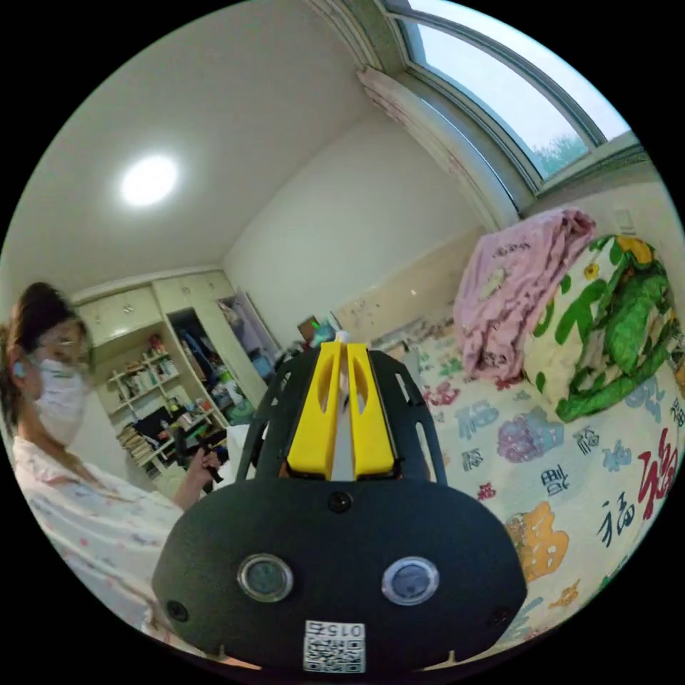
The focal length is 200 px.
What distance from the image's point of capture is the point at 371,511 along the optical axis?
42 millimetres

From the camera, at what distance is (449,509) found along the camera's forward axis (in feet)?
0.132

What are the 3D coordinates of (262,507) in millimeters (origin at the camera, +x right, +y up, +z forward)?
(-21, -42, 42)

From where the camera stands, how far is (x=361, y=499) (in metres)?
0.045

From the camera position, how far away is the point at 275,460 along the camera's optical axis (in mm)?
61

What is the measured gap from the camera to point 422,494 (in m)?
0.045

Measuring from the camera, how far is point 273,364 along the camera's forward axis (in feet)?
12.616

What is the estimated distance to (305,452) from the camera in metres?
0.063

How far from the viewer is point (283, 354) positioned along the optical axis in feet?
11.404

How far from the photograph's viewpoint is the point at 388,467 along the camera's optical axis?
5.9 centimetres

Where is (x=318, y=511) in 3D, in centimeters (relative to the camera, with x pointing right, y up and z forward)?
(-0.5, -4.2, 4.2)

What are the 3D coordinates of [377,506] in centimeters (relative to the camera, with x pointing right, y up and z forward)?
(1.0, -4.1, 4.3)
